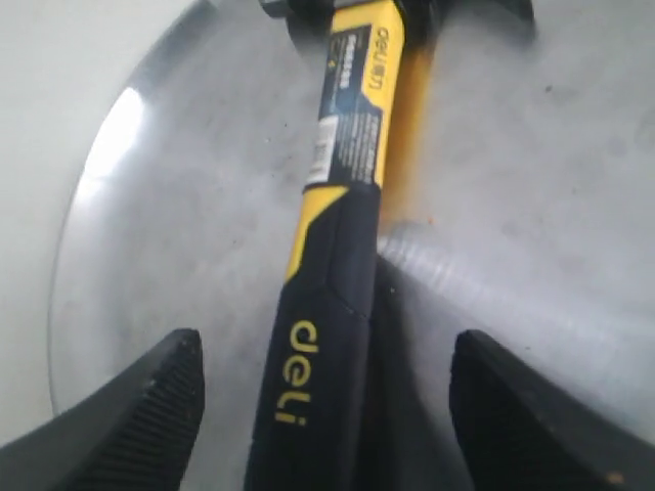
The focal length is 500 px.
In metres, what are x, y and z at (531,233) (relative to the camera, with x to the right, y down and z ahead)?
(0.060, 0.002, 0.148)

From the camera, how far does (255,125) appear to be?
0.710 feet

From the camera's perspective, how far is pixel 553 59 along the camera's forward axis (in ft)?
0.521

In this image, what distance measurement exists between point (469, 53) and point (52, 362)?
0.205m

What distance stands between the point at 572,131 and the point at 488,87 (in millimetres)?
31

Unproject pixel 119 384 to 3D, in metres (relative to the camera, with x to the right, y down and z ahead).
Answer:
(-0.036, 0.028, 0.089)

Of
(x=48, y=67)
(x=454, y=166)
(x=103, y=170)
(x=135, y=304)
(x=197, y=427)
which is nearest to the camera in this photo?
(x=197, y=427)

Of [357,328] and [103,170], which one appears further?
[103,170]

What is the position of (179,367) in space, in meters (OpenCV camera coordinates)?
(-0.029, 0.028, 0.100)

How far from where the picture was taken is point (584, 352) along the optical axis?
5.22 inches

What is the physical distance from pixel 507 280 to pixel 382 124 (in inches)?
2.37

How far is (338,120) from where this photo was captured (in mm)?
156

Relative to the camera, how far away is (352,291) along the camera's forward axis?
0.436 feet

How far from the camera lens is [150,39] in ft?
0.915

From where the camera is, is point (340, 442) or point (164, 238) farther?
point (164, 238)

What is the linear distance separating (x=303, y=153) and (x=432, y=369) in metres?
0.095

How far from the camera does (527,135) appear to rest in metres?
0.156

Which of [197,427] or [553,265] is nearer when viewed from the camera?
[197,427]

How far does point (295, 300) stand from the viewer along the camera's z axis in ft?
0.436

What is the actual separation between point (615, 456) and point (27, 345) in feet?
0.850

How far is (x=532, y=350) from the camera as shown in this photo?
5.47 inches

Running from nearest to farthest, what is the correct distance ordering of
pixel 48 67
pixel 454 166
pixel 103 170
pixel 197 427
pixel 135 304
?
pixel 197 427, pixel 454 166, pixel 135 304, pixel 103 170, pixel 48 67

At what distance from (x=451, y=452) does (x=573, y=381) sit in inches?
1.51
